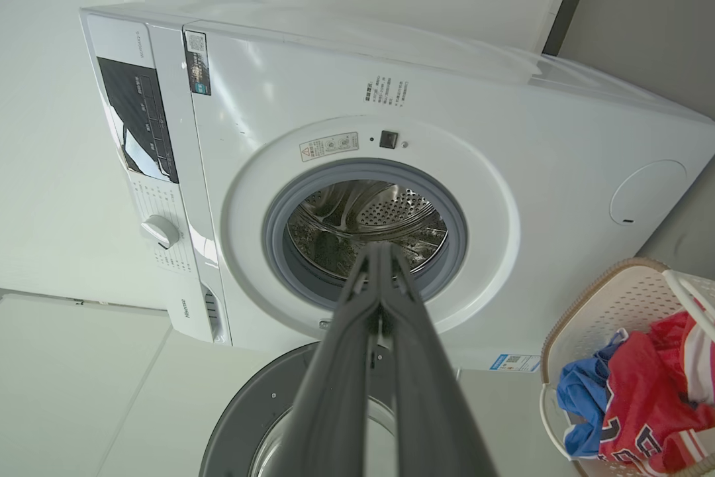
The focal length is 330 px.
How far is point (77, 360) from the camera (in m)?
1.274
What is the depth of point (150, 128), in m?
0.416
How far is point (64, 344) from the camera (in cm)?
132.0
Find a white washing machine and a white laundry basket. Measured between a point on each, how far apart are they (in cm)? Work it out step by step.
White washing machine: pixel (326, 131), depth ~ 42.2 cm
White laundry basket: pixel (641, 292), depth ~ 47.1 cm
Offset in the image plane ~ 50.5 cm
Depth offset = 47.1 - 42.2 = 4.9 cm
Straight-line distance = sqrt(offset in the image plane**2 + depth offset**2) = sqrt(50.5**2 + 4.9**2) = 50.7 cm
